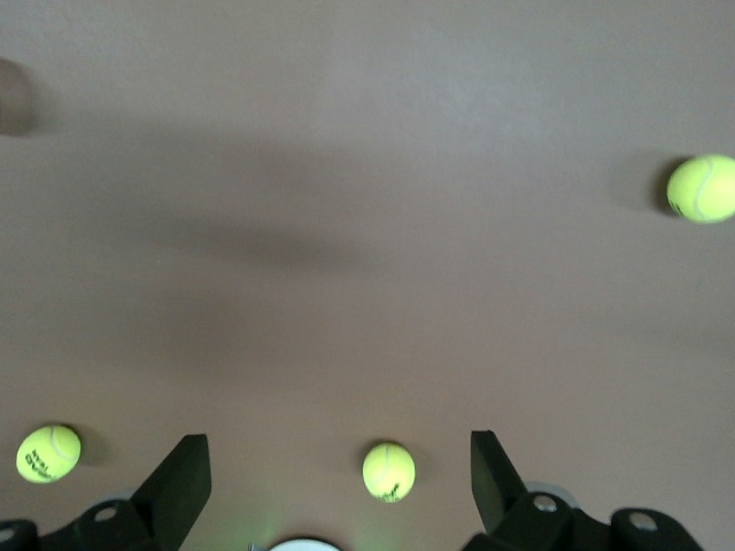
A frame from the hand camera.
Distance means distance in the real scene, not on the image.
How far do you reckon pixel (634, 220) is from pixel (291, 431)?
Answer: They're about 50 cm apart.
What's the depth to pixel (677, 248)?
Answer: It's 50 cm away.
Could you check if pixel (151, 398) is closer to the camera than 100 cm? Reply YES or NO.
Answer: YES
